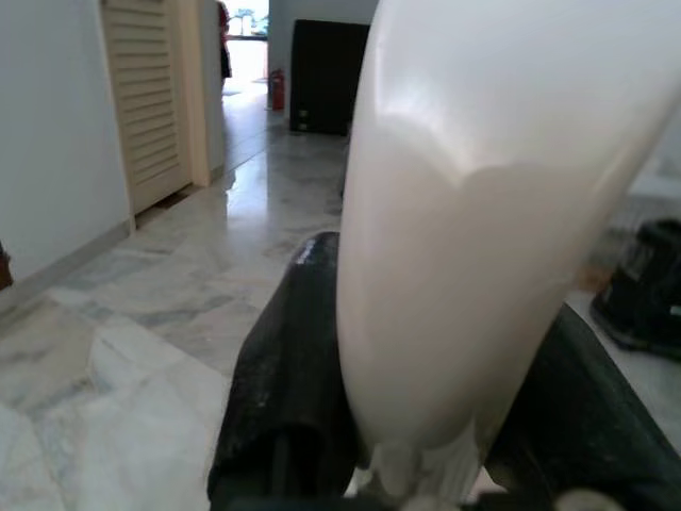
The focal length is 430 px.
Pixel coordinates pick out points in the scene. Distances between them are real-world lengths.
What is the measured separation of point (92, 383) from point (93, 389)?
1.9 cm

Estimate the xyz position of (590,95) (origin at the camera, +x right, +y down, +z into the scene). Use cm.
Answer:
(3.0, -1.9, 5.1)

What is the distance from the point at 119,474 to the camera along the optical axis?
2.881 feet

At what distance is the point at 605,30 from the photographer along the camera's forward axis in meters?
0.05

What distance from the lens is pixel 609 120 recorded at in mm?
51

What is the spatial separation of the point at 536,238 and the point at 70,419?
1.18 m

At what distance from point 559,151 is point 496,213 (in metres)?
0.01

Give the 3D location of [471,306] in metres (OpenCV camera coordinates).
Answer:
(0.020, 0.008, 0.063)

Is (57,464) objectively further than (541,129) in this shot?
Yes

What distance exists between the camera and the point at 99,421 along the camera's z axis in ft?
3.22

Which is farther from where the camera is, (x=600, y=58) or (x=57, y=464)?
(x=57, y=464)

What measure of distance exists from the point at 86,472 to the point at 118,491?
3.46 inches

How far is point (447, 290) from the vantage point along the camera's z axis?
6.3 centimetres

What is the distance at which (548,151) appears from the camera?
0.172 ft

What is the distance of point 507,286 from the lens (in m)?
0.06

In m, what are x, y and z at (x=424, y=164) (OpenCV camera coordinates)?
(0.011, -0.012, 0.057)

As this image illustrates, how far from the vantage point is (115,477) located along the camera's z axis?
2.866ft

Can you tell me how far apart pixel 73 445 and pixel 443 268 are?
112.1 centimetres

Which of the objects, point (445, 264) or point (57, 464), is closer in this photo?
point (445, 264)

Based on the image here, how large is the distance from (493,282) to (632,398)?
0.144 ft

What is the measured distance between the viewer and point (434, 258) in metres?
0.06
